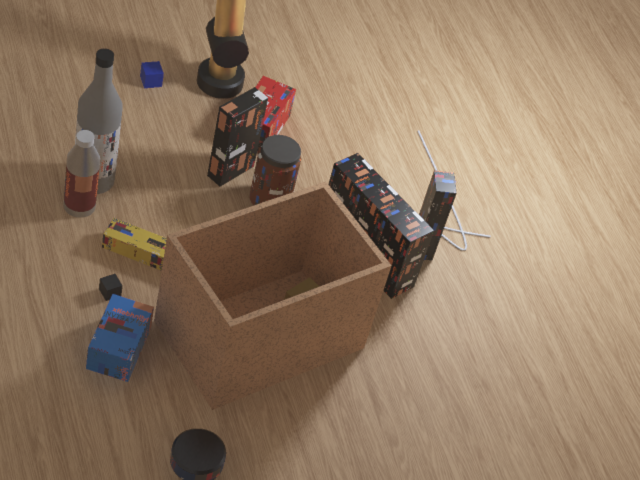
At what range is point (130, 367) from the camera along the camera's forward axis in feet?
7.715

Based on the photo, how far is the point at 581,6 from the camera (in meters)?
3.262

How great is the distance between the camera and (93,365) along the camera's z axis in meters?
2.367

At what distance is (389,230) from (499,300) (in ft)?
0.879

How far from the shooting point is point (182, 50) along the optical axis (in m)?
2.929

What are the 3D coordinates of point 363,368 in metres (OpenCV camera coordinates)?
(0.074, 0.217, 2.482)

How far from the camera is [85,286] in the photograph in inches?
98.08

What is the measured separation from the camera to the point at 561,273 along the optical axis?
271.1 cm

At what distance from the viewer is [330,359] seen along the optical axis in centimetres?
247.2

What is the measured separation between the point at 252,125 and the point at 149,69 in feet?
0.987

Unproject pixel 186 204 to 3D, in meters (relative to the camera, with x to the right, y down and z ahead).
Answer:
(-0.242, -0.064, 2.657)

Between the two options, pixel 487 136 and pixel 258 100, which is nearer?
pixel 258 100

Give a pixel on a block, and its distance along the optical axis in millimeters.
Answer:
(110, 286), 2464 millimeters

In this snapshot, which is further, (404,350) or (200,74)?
(200,74)

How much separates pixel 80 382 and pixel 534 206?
96.3cm

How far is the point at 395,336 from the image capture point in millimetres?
2541

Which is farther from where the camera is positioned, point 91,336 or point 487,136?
point 487,136

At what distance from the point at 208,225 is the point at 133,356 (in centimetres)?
24.2
